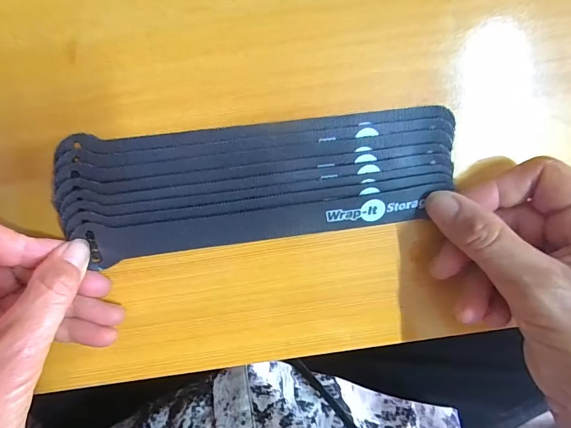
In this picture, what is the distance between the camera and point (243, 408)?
23.2 centimetres

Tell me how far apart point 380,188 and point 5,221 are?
8.03 inches

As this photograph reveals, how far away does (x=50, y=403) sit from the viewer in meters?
0.334

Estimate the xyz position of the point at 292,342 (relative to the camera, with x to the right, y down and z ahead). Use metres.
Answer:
(0.003, 0.073, 0.212)

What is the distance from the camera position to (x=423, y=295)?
217 mm

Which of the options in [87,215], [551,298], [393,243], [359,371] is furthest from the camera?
[359,371]

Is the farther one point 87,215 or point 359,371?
point 359,371

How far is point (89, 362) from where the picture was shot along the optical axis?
0.677 feet

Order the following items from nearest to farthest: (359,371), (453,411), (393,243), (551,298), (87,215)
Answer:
(551,298) < (87,215) < (393,243) < (453,411) < (359,371)

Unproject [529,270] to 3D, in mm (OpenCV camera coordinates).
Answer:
(102, 24, 167)

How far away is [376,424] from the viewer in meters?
0.287

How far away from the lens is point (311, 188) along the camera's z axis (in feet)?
0.631

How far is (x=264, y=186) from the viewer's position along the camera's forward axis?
0.188 metres

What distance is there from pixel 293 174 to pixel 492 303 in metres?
0.114

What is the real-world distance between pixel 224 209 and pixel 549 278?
14.3cm

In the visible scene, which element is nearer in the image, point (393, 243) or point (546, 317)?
point (546, 317)

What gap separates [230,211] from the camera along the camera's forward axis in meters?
0.185

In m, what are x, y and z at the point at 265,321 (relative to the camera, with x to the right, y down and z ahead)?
(-0.012, 0.060, 0.208)

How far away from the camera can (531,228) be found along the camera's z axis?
0.628ft

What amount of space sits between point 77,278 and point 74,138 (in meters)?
0.072

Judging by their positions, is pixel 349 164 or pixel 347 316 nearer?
pixel 349 164

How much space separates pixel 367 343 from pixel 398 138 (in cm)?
11.5
